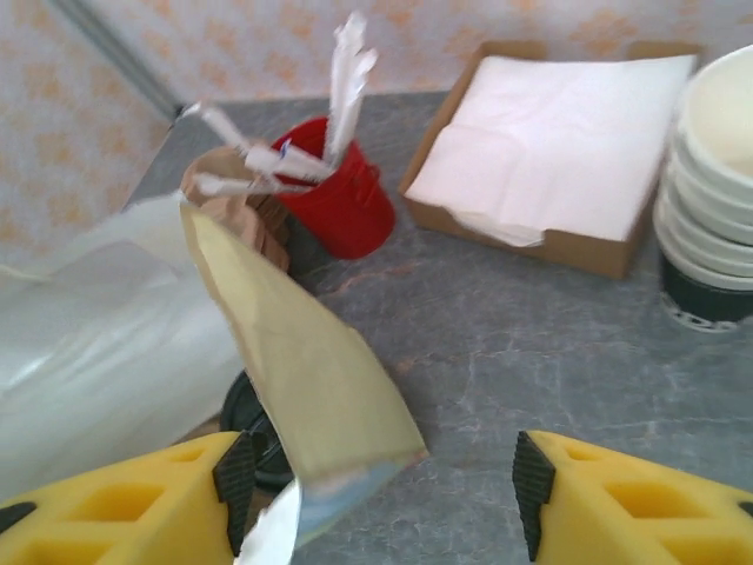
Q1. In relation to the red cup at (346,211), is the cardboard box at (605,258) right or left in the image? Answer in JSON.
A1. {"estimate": "right"}

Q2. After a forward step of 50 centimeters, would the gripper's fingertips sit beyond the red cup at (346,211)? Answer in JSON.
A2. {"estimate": true}

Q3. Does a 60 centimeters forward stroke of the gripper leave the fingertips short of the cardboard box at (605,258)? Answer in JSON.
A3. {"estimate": false}

